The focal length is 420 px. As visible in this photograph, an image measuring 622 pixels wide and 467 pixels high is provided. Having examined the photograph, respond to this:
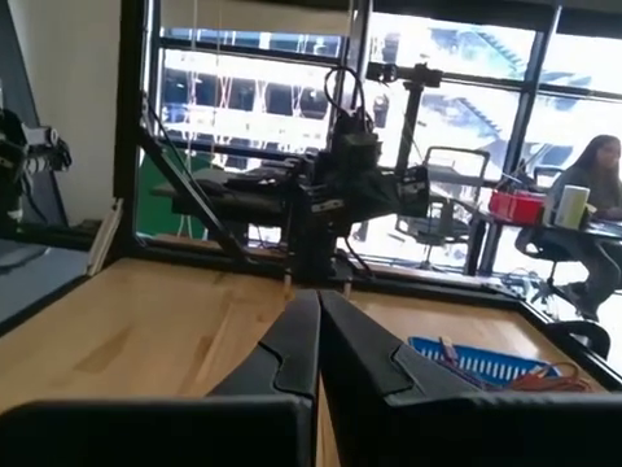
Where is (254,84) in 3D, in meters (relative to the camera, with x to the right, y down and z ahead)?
(-0.482, -1.259, 3.538)

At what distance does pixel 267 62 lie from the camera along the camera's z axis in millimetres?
3507

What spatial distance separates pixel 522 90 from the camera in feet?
11.676

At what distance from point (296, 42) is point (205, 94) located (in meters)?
0.881

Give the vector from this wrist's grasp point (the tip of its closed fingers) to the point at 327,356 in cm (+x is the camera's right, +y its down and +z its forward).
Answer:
(0.0, 0.8, -2.0)

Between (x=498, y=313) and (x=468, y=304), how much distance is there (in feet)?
0.162

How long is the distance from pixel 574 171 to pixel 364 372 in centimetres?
304.0

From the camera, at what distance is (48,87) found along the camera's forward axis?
3043 mm

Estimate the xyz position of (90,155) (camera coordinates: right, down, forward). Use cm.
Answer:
(-177.3, -62.9, 324.9)

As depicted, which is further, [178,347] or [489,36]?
[489,36]

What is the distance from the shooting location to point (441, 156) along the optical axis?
3.520 m

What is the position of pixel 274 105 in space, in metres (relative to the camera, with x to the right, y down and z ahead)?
(-0.317, -1.082, 3.551)

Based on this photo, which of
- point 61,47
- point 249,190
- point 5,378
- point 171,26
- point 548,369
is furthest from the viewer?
point 171,26

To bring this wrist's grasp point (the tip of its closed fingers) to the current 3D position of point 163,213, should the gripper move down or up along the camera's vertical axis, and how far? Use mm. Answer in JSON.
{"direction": "up", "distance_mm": 72}

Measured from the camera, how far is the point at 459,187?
3469 mm

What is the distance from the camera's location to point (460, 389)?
6.1 cm

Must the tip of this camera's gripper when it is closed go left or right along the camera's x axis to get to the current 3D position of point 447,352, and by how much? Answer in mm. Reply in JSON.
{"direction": "right", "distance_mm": 141}

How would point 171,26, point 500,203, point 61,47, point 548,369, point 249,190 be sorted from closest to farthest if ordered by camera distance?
1. point 548,369
2. point 249,190
3. point 500,203
4. point 61,47
5. point 171,26

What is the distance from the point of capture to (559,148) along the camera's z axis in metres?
3.624

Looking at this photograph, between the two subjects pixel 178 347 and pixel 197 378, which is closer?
pixel 197 378

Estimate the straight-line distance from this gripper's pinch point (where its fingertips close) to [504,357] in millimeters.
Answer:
436

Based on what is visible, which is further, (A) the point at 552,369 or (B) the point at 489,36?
(B) the point at 489,36

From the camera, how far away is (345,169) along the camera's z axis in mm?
604

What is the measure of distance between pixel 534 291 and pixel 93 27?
3.831 m

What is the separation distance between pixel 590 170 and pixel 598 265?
1.945 feet

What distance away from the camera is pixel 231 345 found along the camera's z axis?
507 millimetres

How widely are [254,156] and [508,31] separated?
2.303 meters
